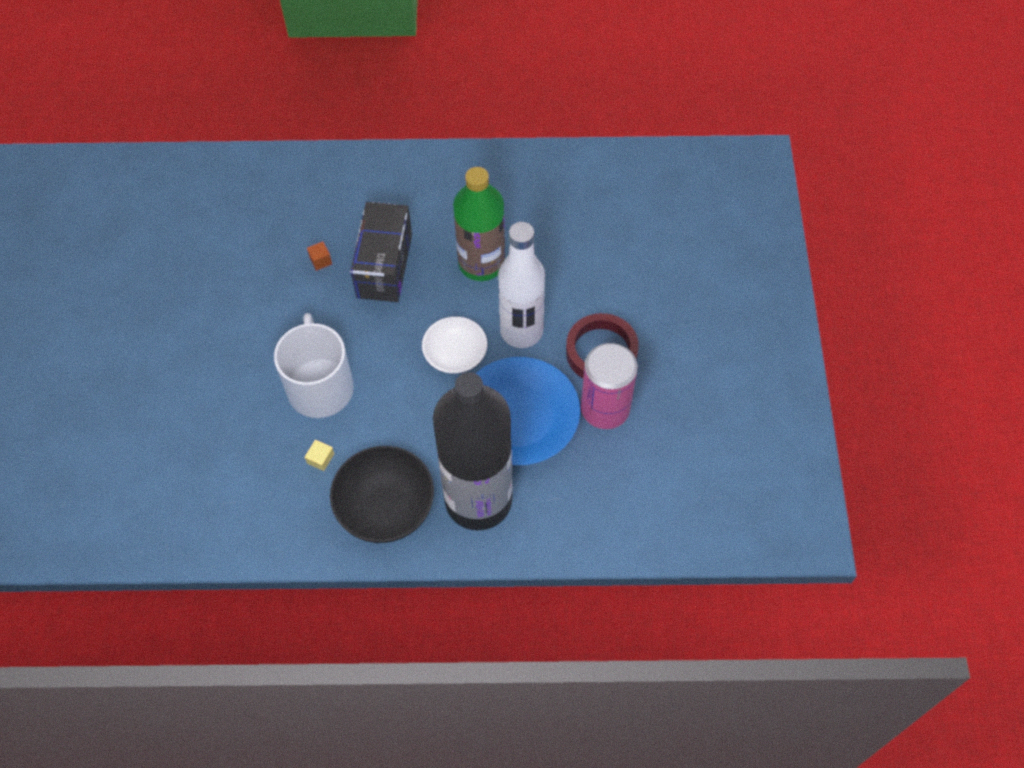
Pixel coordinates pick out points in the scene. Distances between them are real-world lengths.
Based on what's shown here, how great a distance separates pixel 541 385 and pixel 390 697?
547mm

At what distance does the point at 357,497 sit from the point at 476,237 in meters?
0.383

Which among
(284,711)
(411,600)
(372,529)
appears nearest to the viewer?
(284,711)

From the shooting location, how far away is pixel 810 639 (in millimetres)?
2195

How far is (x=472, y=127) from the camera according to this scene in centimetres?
278.2

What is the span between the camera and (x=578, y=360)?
1613mm

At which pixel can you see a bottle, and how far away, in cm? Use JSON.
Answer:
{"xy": [474, 453], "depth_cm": 131.9}

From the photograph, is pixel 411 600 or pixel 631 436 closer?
pixel 631 436

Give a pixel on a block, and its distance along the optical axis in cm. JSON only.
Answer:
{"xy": [319, 256], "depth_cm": 169.6}

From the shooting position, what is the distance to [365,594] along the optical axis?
2243 mm

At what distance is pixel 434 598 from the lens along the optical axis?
223.8 cm

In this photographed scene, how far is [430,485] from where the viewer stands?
1.508 m

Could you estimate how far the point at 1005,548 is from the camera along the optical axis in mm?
2276

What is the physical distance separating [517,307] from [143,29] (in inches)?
72.03

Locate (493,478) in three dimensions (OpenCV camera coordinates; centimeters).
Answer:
(-2.2, 11.1, 139.4)

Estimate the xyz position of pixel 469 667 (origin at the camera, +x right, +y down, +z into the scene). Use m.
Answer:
(-0.041, 0.275, 1.155)

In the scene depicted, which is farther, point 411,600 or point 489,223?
point 411,600

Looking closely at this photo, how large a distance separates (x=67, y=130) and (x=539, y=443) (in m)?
1.757

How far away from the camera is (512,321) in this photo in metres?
1.594
